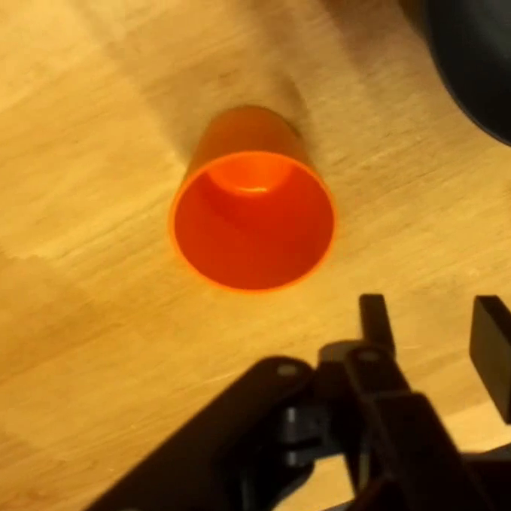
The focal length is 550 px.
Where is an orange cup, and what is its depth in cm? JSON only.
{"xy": [252, 209], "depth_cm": 32.7}
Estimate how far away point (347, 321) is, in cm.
41.1
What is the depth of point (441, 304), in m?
0.41
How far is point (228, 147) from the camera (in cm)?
25.1
